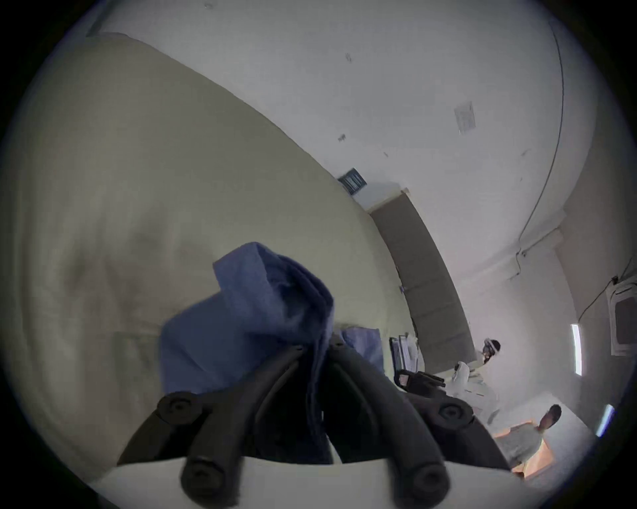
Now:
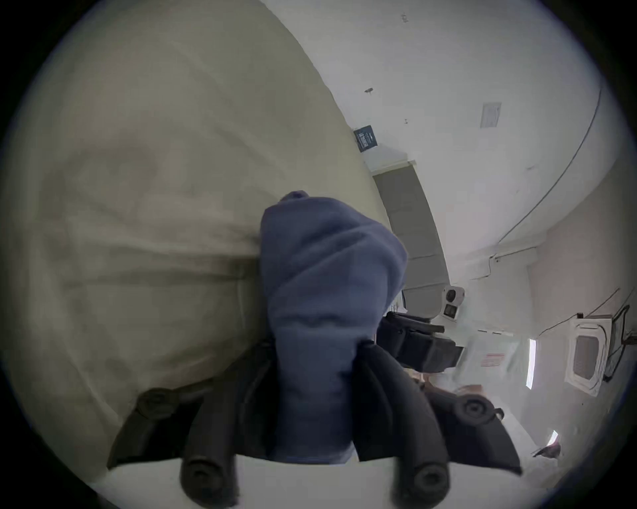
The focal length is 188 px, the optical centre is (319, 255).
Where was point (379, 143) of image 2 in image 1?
[367, 181]
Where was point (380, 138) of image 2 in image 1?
[367, 177]
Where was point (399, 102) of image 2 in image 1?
[372, 138]
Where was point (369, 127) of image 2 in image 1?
[354, 170]
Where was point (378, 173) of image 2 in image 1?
[375, 209]
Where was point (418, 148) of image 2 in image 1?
[407, 174]
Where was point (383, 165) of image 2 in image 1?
[378, 200]
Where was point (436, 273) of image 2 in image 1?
[445, 295]
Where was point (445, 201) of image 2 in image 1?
[453, 216]
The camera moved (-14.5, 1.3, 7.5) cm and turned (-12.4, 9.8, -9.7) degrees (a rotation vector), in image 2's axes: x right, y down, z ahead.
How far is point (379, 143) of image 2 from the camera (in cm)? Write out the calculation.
Match in image 1: (367, 181)
Lens distortion: too large to triangulate
Depth ≈ 100.9 cm
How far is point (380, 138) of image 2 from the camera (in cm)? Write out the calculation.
Match in image 1: (367, 177)
Lens distortion: too large to triangulate
Depth ≈ 97.3 cm
